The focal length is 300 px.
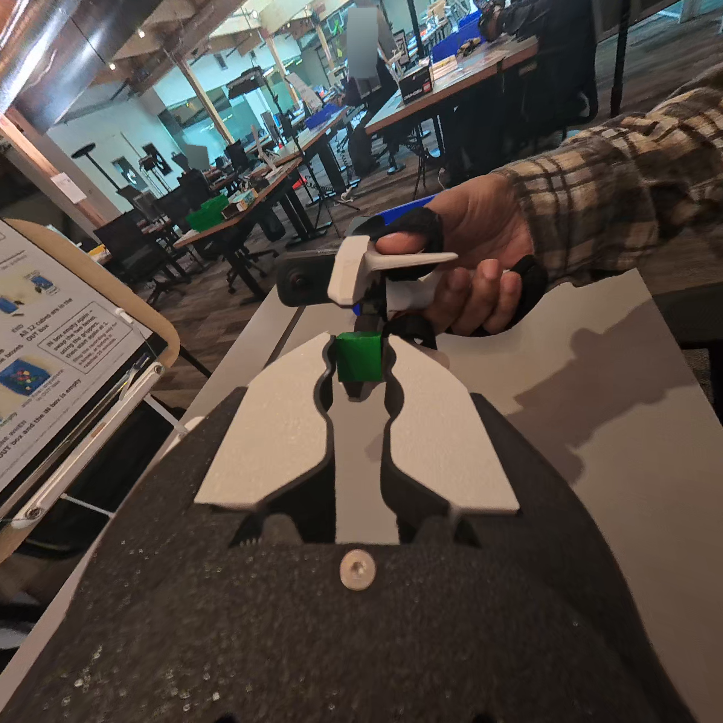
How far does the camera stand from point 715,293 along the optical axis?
0.372m

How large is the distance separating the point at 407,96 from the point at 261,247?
291.3 centimetres

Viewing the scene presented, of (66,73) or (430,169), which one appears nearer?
(430,169)

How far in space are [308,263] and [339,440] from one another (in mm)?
245

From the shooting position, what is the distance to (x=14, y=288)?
332mm

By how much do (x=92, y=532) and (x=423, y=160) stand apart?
10.171 feet

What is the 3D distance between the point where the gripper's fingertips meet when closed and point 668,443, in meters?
0.299

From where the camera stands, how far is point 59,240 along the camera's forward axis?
1.227 ft

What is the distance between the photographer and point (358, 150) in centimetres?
397.8

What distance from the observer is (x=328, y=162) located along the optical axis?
3877 millimetres

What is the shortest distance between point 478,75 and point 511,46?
250 mm

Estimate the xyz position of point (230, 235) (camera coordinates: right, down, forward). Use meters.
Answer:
(-1.030, -0.992, 2.388)

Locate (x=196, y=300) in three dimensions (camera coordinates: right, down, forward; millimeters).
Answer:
(-1987, -735, 3641)

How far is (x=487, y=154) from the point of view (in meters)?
1.623

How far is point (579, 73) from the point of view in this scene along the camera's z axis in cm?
141.4

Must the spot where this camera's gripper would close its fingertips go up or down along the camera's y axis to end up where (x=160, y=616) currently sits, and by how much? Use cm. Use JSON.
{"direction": "down", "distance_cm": 4.7}

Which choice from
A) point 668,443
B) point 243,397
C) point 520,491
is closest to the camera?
point 520,491

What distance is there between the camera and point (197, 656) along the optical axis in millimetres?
40

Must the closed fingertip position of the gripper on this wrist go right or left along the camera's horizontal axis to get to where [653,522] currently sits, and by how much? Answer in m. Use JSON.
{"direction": "right", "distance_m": 0.223}

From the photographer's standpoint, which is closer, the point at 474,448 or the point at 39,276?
the point at 474,448

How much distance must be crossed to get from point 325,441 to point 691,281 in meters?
1.688

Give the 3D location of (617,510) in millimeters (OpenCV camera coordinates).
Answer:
(206, 119, 244)

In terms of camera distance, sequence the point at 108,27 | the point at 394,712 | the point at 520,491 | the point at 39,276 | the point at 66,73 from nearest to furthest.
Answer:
the point at 394,712 < the point at 520,491 < the point at 39,276 < the point at 108,27 < the point at 66,73

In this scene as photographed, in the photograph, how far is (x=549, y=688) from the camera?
0.127ft

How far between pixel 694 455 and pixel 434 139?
15.556 ft

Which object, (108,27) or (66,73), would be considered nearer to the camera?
(108,27)

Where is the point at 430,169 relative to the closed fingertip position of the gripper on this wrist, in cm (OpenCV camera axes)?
(74.5, -204.8, 310.3)
